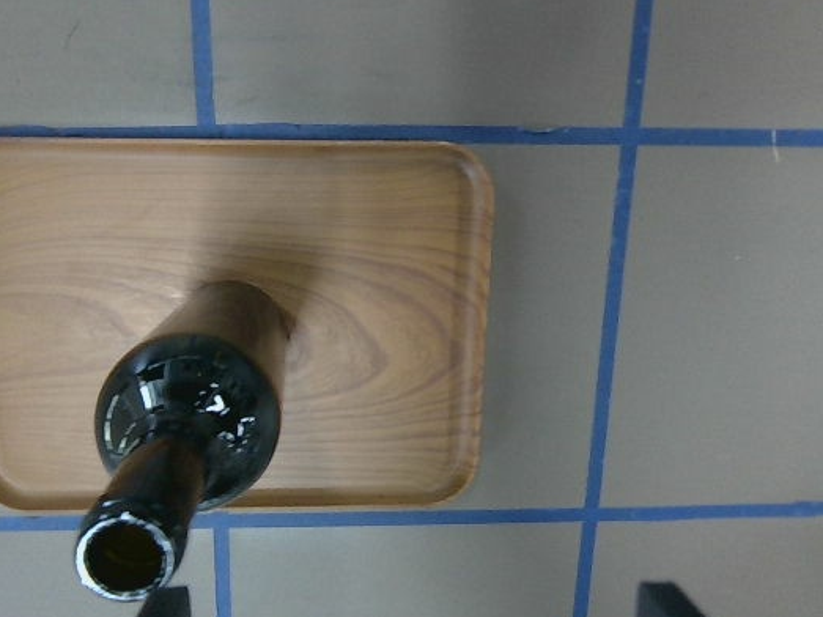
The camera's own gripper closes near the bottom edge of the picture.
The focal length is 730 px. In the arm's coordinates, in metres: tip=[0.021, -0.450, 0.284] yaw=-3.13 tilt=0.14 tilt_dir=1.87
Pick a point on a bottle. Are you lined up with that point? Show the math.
Bottle: pixel (188, 405)
Spot straight below the gripper: (354, 323)
Gap right in the picture ≈ -0.068 m
Gap up in the picture ≈ 0.008 m (measured in the arm's xy plane; from this camera angle, the point appears below the landing spot)
Picture right, in the arm's axes = (cos(yaw), sin(yaw)) = (cos(-3.13), sin(-3.13)) = (-1.000, -0.012)
Picture up, in the arm's axes = (-sin(yaw), cos(yaw)) = (0.012, -1.000)
Move = gap right × picture right + gap up × picture up = -0.068 × (-1.000, -0.012) + 0.008 × (0.012, -1.000) = (0.068, -0.007) m
Target = tip + move = (0.021, -0.450) + (0.068, -0.007) = (0.089, -0.457) m
Distance to move = √(0.068² + (-0.007)²) = 0.068 m
Lined up (within 0.02 m)? 0.068 ≥ 0.02, so no
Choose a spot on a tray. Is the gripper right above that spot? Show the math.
Tray: pixel (81, 240)
Spot straight below the gripper: (354, 323)
Gap right in the picture ≈ -0.157 m
Gap up in the picture ≈ 0.052 m
Picture right, in the arm's axes = (cos(yaw), sin(yaw)) = (cos(-3.13), sin(-3.13)) = (-1.000, -0.012)
Picture up, in the arm's axes = (-sin(yaw), cos(yaw)) = (0.012, -1.000)
Move = gap right × picture right + gap up × picture up = -0.157 × (-1.000, -0.012) + 0.052 × (0.012, -1.000) = (0.158, -0.050) m
Target = tip + move = (0.021, -0.450) + (0.158, -0.050) = (0.179, -0.500) m
Distance to move = √(0.158² + (-0.050)²) = 0.166 m
Lined up (within 0.02 m)? 0.166 ≥ 0.02, so no
